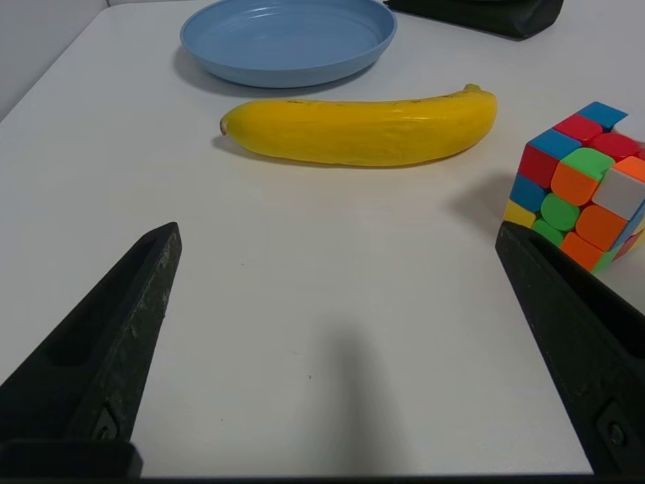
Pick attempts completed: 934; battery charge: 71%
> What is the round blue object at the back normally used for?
It is a plate, normally used for serving or holding food.
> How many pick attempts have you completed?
934 pick attempts.
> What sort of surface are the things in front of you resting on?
A smooth white tabletop.
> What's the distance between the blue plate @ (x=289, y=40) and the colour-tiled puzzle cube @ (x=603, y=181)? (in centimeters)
Roughly 34.0 centimetres in a straight line.
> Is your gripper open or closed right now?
It is open.
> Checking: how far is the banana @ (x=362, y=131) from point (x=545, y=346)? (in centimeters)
~19.3 centimetres
